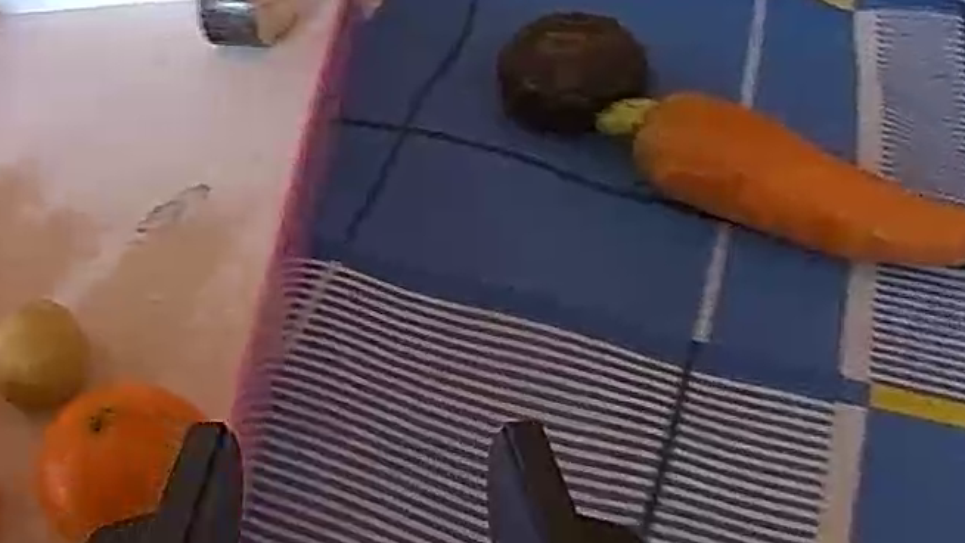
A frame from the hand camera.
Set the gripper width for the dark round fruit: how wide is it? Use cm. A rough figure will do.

About 5 cm.

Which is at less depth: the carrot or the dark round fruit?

The carrot.

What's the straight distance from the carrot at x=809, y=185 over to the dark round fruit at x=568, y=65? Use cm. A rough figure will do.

About 8 cm.

